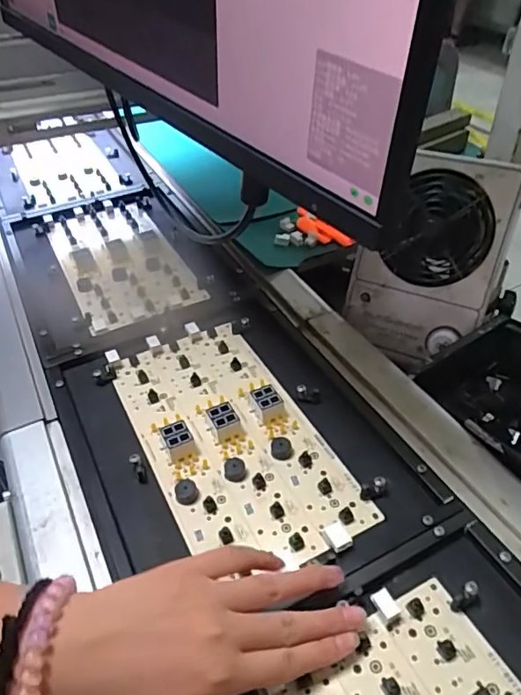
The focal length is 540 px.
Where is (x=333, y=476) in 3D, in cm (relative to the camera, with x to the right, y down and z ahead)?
(5.6, 9.9, 41.2)

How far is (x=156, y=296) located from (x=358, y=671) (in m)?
0.411

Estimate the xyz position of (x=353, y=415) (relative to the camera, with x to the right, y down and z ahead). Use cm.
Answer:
(7.8, 5.8, 45.3)

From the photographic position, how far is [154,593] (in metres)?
0.280

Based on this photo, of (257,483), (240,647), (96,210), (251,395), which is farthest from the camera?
(96,210)

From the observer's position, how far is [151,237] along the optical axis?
2.283 ft

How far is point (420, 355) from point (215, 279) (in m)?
0.239

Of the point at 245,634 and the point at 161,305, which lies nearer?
the point at 245,634

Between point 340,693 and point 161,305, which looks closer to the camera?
point 340,693

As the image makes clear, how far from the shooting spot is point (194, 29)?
1.404ft

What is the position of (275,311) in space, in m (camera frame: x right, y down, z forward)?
(0.015, -0.037, 0.556)

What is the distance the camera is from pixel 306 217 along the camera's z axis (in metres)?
0.683

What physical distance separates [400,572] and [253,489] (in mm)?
118

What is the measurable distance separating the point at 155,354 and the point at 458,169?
340 millimetres

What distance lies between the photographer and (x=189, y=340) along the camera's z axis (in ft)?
1.756

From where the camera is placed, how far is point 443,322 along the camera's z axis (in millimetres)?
542

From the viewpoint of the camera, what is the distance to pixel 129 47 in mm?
509

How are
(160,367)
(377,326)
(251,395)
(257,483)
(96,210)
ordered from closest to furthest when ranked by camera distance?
(257,483) < (251,395) < (160,367) < (377,326) < (96,210)

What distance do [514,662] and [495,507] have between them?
0.095 metres

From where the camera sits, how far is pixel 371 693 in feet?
0.992

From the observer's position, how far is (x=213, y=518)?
389mm

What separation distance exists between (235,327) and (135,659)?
0.332m

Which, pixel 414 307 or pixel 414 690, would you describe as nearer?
pixel 414 690
